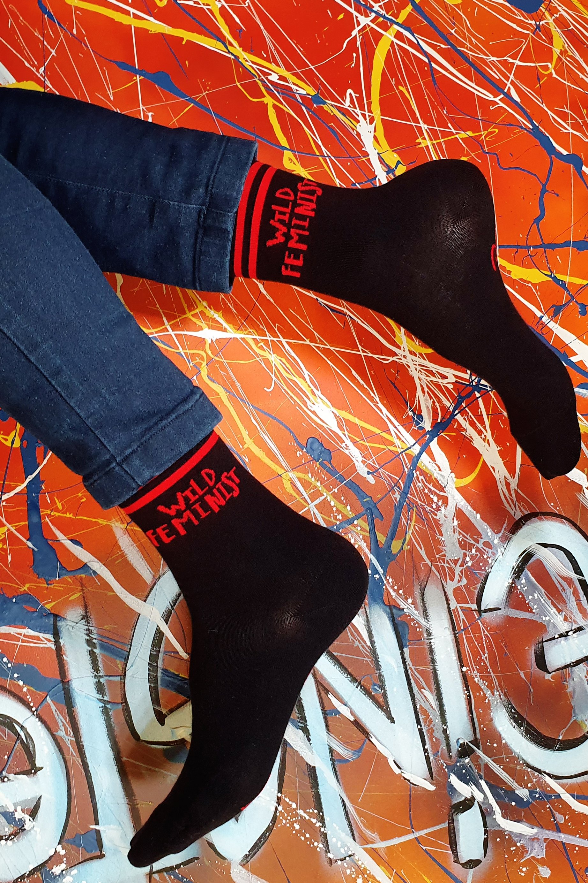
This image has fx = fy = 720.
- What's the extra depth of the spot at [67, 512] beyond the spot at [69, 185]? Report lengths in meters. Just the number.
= 0.080
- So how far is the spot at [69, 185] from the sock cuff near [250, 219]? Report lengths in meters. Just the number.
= 0.122
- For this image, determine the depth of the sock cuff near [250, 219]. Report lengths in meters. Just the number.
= 0.482
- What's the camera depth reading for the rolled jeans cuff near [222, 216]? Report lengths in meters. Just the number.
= 0.473
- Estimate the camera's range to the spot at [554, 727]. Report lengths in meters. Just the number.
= 0.565
